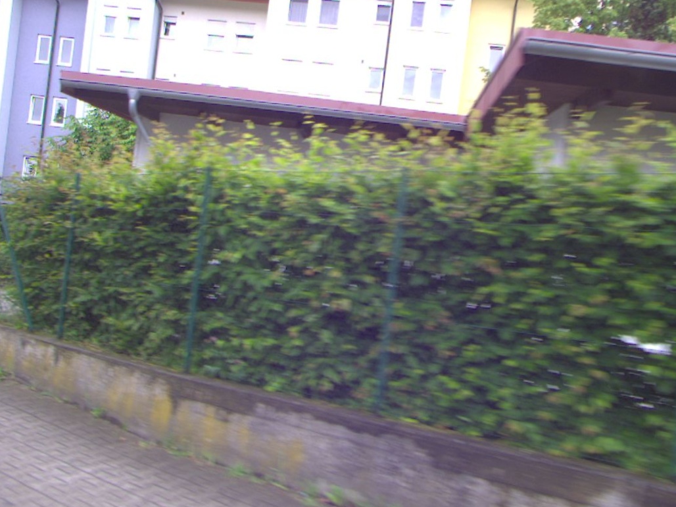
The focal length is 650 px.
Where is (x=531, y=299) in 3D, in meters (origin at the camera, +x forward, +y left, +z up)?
(3.95, -1.19, -0.27)

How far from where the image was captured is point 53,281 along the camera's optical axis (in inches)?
266

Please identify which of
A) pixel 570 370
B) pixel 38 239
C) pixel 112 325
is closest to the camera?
pixel 570 370

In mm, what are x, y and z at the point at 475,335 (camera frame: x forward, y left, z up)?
(4159, -894, -511)

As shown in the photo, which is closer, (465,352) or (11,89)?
(465,352)

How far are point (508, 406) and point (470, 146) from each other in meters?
1.65

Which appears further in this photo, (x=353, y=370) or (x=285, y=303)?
(x=285, y=303)

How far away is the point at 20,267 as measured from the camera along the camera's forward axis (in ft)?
23.0

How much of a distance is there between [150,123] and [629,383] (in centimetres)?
939

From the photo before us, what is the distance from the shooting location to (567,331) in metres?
3.90

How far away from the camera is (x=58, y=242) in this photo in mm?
6876

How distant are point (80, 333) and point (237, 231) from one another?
249 centimetres

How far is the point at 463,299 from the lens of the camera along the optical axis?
4.26 meters

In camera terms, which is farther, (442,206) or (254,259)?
(254,259)

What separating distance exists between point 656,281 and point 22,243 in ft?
20.4

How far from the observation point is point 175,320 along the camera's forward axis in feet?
18.2

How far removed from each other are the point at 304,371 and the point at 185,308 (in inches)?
56.2

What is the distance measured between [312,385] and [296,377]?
18cm

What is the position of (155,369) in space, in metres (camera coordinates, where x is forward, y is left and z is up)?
(5.21, 1.47, -0.90)

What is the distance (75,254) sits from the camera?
6993mm

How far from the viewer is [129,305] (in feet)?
20.5

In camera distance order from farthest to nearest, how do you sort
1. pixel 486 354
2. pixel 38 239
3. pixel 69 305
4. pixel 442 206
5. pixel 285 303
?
pixel 38 239
pixel 69 305
pixel 285 303
pixel 442 206
pixel 486 354

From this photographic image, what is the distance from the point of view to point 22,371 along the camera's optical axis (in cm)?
643
